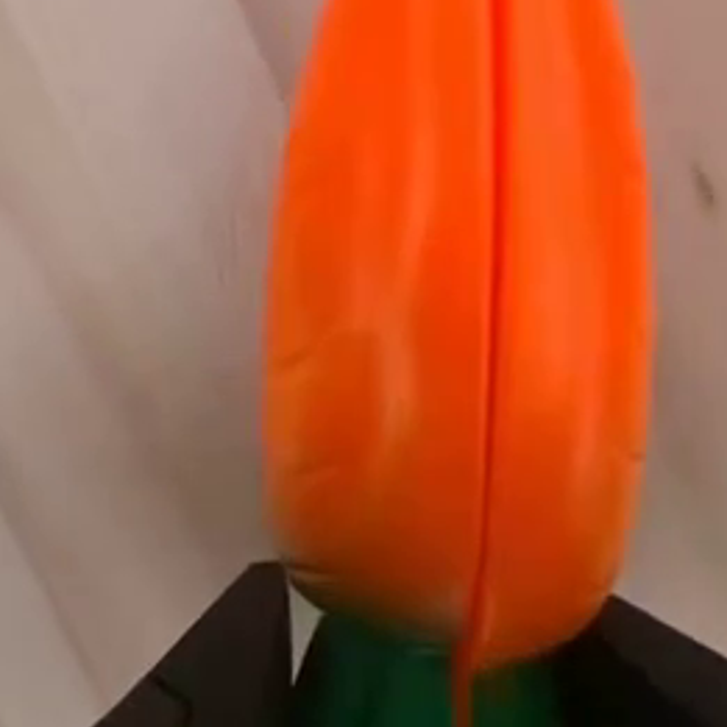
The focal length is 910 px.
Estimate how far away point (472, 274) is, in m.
0.07
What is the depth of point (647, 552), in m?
0.12
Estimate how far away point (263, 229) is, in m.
0.11
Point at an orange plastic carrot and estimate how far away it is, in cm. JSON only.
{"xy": [460, 369], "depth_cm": 7.2}
